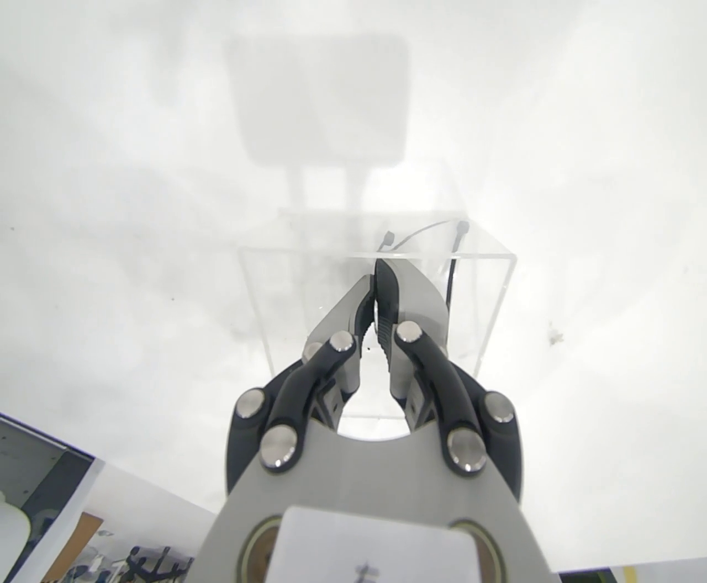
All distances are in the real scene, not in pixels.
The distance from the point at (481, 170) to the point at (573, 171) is 3.9 centimetres.
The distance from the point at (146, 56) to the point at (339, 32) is 7.1 centimetres.
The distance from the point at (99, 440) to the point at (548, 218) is 39.1 centimetres.
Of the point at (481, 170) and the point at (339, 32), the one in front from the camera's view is the point at (339, 32).
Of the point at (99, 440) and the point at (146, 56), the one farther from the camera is the point at (99, 440).
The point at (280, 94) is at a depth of 9.4 centimetres.
